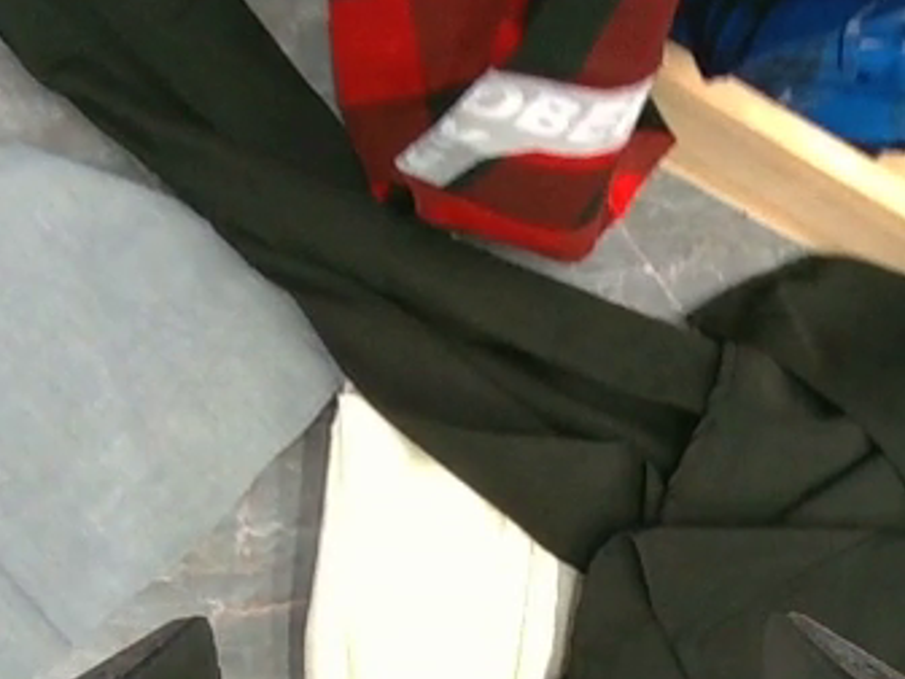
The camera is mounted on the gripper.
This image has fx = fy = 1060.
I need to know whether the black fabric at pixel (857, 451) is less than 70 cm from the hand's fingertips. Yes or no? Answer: Yes.
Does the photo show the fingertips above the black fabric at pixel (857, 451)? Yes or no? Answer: No.
